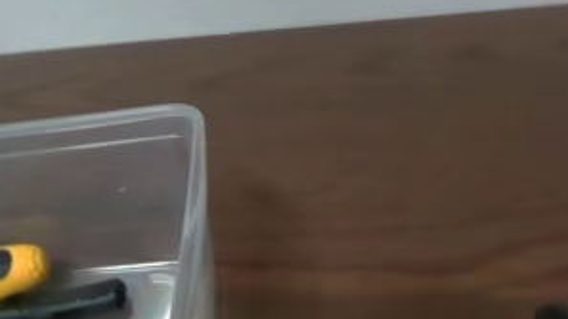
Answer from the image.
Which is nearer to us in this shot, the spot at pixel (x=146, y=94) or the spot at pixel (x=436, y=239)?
spot at pixel (x=436, y=239)
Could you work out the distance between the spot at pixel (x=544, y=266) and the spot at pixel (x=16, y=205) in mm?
282
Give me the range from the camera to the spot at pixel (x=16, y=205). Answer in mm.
334
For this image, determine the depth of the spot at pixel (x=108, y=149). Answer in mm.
314
